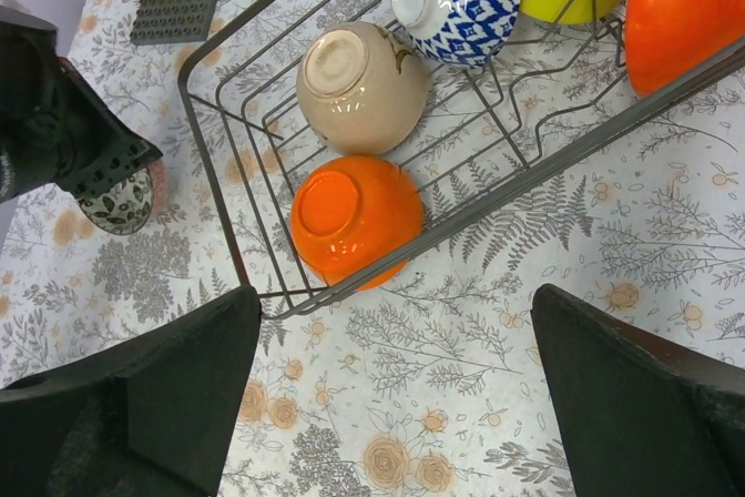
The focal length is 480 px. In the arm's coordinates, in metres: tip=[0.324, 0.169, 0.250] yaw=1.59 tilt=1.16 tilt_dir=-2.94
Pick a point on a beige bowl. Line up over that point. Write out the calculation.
Beige bowl: pixel (363, 81)
Where the gripper would land: (522, 331)
Error right in the image ≈ -0.093 m
Error up in the image ≈ 0.189 m
Image right, in the arm's axes = (cos(yaw), sin(yaw)) = (cos(1.59), sin(1.59)) = (-0.019, 1.000)
Image up, in the arm's axes = (-sin(yaw), cos(yaw)) = (-1.000, -0.019)
Move = error right · image right + error up · image up = -0.093 · (-0.019, 1.000) + 0.189 · (-1.000, -0.019) = (-0.187, -0.097) m
Goal = tip + move = (0.324, 0.169) + (-0.187, -0.097) = (0.137, 0.072) m
Length of the move = √((-0.187)² + (-0.097)²) = 0.211 m
Lined up to begin with (within 0.02 m)? 0.211 ≥ 0.02, so no
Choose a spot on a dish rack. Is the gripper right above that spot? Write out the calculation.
Dish rack: pixel (473, 93)
Where the gripper would land: (522, 331)
Error right in the image ≈ -0.027 m
Error up in the image ≈ 0.209 m
Image right, in the arm's axes = (cos(yaw), sin(yaw)) = (cos(1.59), sin(1.59)) = (-0.019, 1.000)
Image up, in the arm's axes = (-sin(yaw), cos(yaw)) = (-1.000, -0.019)
Move = error right · image right + error up · image up = -0.027 · (-0.019, 1.000) + 0.209 · (-1.000, -0.019) = (-0.208, -0.031) m
Goal = tip + move = (0.324, 0.169) + (-0.208, -0.031) = (0.116, 0.138) m
Length of the move = √((-0.208)² + (-0.031)²) = 0.210 m
Lined up (within 0.02 m)? 0.210 ≥ 0.02, so no
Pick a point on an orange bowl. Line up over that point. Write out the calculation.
Orange bowl: pixel (356, 204)
Where the gripper would land: (522, 331)
Error right in the image ≈ -0.101 m
Error up in the image ≈ 0.092 m
Image right, in the arm's axes = (cos(yaw), sin(yaw)) = (cos(1.59), sin(1.59)) = (-0.019, 1.000)
Image up, in the arm's axes = (-sin(yaw), cos(yaw)) = (-1.000, -0.019)
Move = error right · image right + error up · image up = -0.101 · (-0.019, 1.000) + 0.092 · (-1.000, -0.019) = (-0.090, -0.103) m
Goal = tip + move = (0.324, 0.169) + (-0.090, -0.103) = (0.234, 0.066) m
Length of the move = √((-0.090)² + (-0.103)²) = 0.137 m
Lined up to begin with (within 0.02 m)? 0.137 ≥ 0.02, so no
